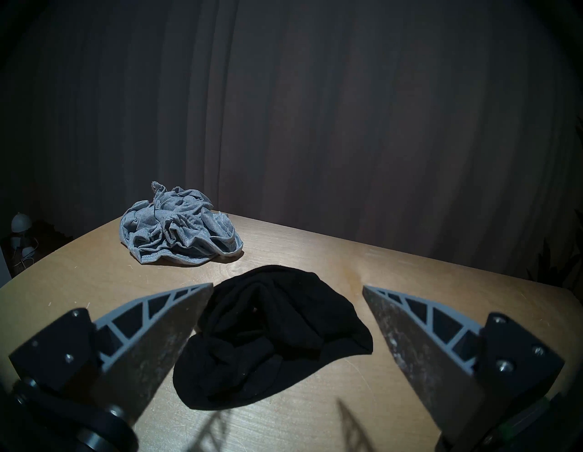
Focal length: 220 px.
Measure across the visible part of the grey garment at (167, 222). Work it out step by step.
Actual span ≈ 17.9 cm
Edges: (120, 221), (232, 224)
Apparent span = √((232 − 120)² + (224 − 221)²) = 112 px
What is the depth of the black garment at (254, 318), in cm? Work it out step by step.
Actual span ≈ 10.8 cm
Edges: (237, 276), (284, 389)
Apparent span = √((284 − 237)² + (389 − 276)²) = 122 px
Distance = focal length × actual span ÷ apparent span = 220 × 10.8 ÷ 122 = 19.5 cm
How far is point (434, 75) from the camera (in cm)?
71.6
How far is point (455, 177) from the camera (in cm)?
81.0
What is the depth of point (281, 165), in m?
0.969
